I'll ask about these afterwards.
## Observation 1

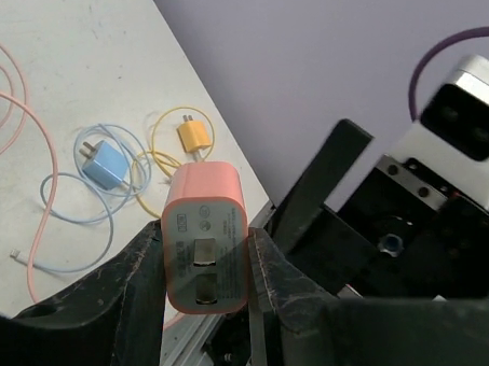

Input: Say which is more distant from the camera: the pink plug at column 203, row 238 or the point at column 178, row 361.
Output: The point at column 178, row 361
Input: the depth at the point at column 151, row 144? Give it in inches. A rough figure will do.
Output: Approximately 23 inches
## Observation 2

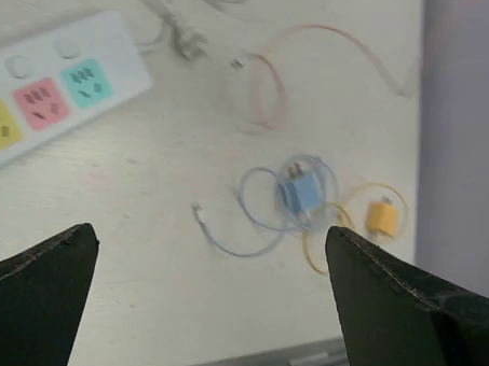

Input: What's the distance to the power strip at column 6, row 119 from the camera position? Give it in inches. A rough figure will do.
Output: Approximately 12 inches
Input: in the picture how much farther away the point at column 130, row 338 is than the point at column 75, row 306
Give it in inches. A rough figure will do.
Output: Approximately 11 inches
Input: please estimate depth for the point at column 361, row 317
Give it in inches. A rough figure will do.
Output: Approximately 4 inches
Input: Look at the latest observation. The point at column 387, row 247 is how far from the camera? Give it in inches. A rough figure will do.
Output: Approximately 27 inches
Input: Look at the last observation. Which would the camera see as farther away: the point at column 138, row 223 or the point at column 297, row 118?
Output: The point at column 297, row 118
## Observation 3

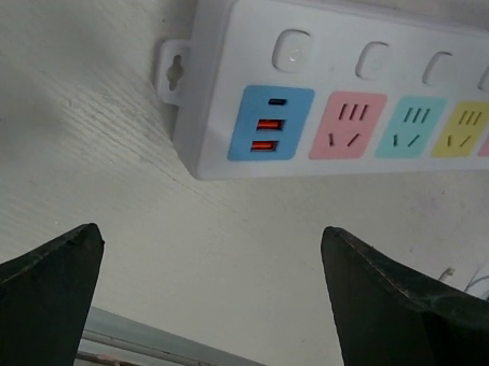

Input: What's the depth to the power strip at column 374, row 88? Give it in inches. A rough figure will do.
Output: Approximately 8 inches
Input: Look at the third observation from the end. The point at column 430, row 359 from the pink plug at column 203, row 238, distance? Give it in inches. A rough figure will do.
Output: Approximately 4 inches
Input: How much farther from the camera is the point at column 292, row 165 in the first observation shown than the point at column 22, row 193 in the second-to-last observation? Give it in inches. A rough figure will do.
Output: 19 inches
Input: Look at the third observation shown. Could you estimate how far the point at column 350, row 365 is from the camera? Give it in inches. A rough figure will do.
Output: Approximately 5 inches
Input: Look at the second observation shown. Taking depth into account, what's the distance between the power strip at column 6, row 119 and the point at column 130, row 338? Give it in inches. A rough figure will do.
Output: Approximately 9 inches
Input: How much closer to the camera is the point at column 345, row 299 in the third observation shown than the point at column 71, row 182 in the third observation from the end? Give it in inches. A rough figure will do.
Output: 14 inches
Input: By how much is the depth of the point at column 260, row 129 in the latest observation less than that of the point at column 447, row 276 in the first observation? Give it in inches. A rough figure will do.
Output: 2 inches
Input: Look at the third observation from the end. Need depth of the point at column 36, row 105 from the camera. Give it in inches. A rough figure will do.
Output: Approximately 18 inches
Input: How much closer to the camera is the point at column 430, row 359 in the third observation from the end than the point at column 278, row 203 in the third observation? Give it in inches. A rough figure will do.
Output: 9 inches
